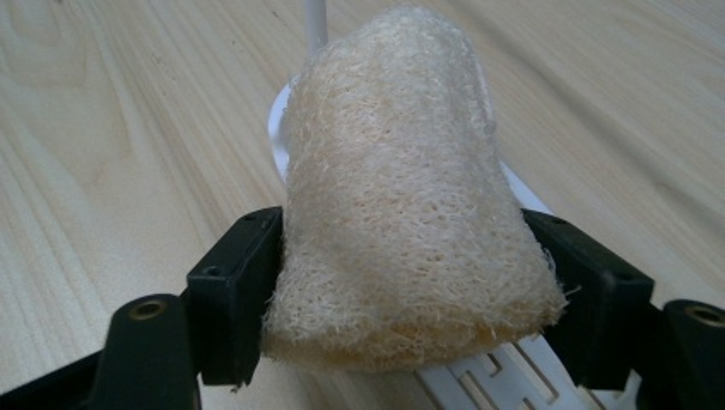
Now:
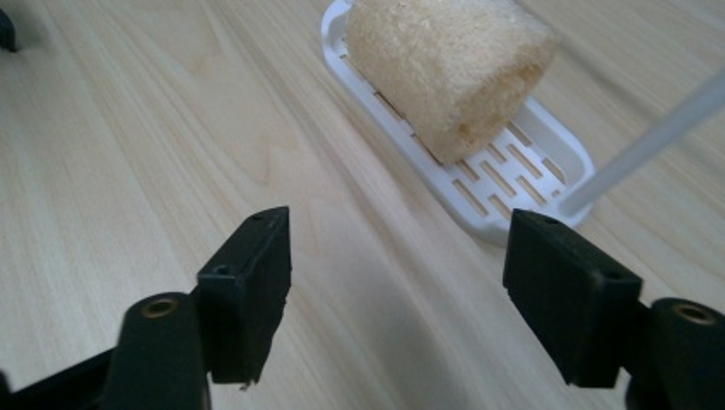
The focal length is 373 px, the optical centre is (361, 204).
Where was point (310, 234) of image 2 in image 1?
out of view
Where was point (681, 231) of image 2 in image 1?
out of view
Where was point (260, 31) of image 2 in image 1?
[189, 119]
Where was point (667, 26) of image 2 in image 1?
out of view
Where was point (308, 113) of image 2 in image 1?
hidden
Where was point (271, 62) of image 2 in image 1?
[200, 168]
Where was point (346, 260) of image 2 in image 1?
out of view
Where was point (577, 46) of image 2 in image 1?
[625, 135]
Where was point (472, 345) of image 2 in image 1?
out of view
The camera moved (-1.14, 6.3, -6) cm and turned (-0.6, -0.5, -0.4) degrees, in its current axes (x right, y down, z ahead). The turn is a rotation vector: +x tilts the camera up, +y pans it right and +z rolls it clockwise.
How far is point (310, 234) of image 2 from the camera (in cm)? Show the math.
Same point in image 1: out of view, so can't triangulate
Depth ≈ 16.5 cm
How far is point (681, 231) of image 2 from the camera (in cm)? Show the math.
Same point in image 1: out of view, so can't triangulate
Depth ≈ 17.2 cm
